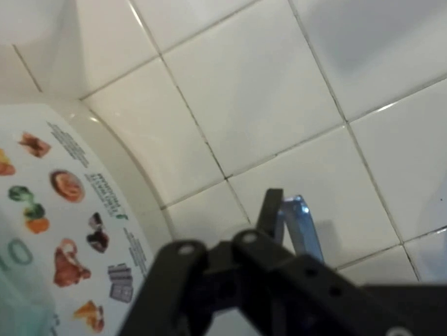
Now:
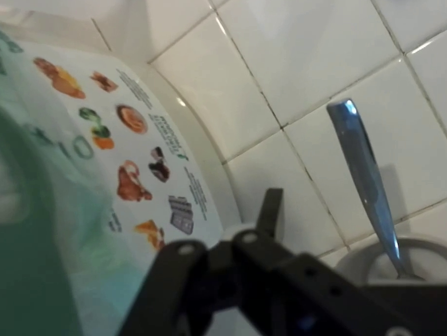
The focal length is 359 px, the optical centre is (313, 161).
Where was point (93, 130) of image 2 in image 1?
[26, 212]
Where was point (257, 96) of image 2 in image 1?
[202, 146]
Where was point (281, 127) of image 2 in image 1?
[225, 177]
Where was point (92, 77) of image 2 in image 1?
[22, 142]
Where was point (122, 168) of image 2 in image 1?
[58, 250]
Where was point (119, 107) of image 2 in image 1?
[53, 174]
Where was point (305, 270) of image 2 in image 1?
on the gripper
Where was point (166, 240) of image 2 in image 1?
[105, 317]
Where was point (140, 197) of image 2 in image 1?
[78, 278]
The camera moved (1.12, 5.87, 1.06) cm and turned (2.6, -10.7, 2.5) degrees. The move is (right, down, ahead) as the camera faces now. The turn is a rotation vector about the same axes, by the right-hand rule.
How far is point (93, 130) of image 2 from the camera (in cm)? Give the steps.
Match in image 1: (26, 212)
Lens distortion: small
With the camera's turn undone = (26, 212) rotated by (-2.6, 10.7, -2.5) degrees = (123, 232)
Shift in y = 232 - 130 = 102 px
Pixels from centre = 232 - 161 = 71 px
Depth = (focal length * move down - pixels from centre * move ahead) / shift = (359 * 5.87 - 71 * 1.06) / 102 = (2107.33 - 75.26) / 102 = 2032.07 / 102 = 19.9 cm
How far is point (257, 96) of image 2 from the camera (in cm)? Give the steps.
Match in image 1: (202, 146)
Lens distortion: small
With the camera's turn undone = (202, 146) rotated by (-2.6, 10.7, -2.5) degrees = (272, 166)
Shift in y = 166 - 96 = 70 px
Pixels from centre = 166 - 161 = 5 px
Depth = (focal length * move down - pixels from centre * move ahead) / shift = (359 * 5.87 - 5 * 1.06) / 70 = (2107.33 - 5.3) / 70 = 2102.03 / 70 = 30.0 cm
